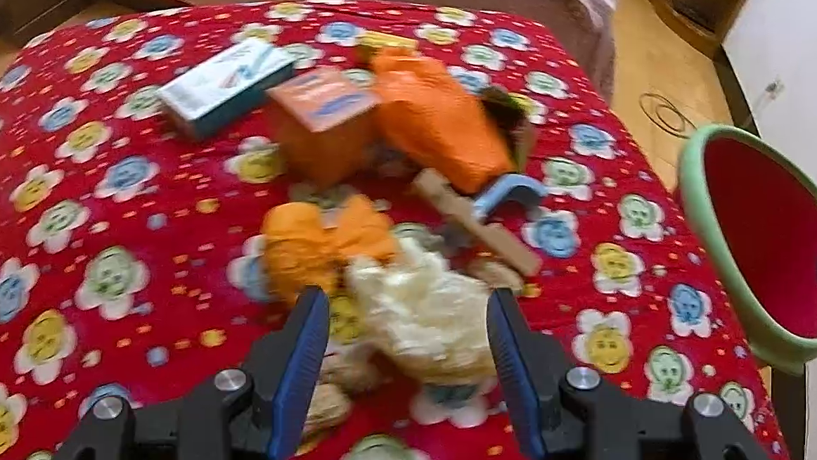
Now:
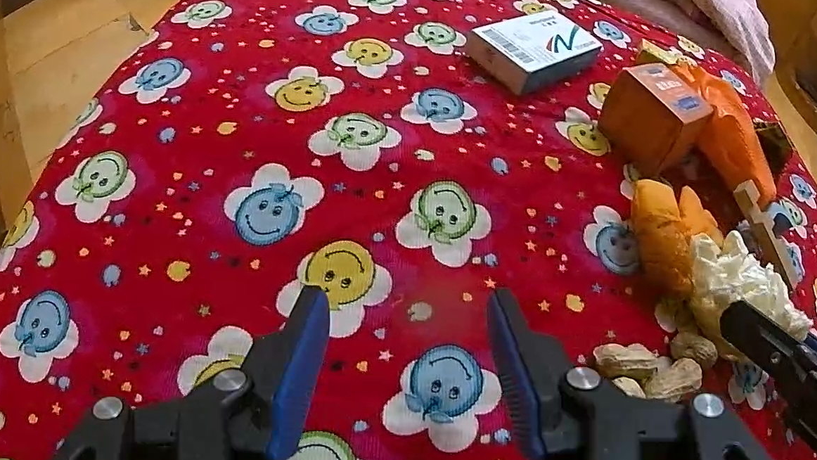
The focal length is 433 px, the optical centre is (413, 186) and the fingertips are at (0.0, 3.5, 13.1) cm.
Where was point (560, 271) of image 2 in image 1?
[200, 310]
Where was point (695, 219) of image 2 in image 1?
[345, 231]
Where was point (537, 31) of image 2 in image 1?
[221, 69]
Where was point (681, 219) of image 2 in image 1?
[318, 236]
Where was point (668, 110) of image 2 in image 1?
[301, 121]
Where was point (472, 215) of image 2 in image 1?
[132, 272]
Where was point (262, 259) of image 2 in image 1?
[7, 333]
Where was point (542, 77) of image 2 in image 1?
[215, 118]
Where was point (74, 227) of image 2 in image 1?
out of view
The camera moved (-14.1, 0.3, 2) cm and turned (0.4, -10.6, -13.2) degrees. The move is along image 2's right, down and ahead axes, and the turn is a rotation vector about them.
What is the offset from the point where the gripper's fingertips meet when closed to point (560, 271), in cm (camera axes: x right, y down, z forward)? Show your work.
Same point in image 1: (200, 310)
Lens distortion: too large to triangulate
Depth by eye ≈ 17.9 cm
Right of the camera ≈ 6.4 cm
Down from the camera ≈ 3.7 cm
Offset = (right, down, depth) − fingertips = (6.4, 3.7, 17.9) − (0.0, 3.5, 13.1) = (6.4, 0.2, 4.8) cm
Would closing now pinch that exact spot? no
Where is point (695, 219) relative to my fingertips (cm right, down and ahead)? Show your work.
Same point in image 1: (345, 231)
Lens distortion: too large to triangulate
Depth by eye ≈ 18.8 cm
Right of the camera ≈ 14.5 cm
Down from the camera ≈ 1.7 cm
Offset = (right, down, depth) − fingertips = (14.5, 1.7, 18.8) − (0.0, 3.5, 13.1) = (14.5, -1.8, 5.7) cm
Would closing now pinch that exact spot? no
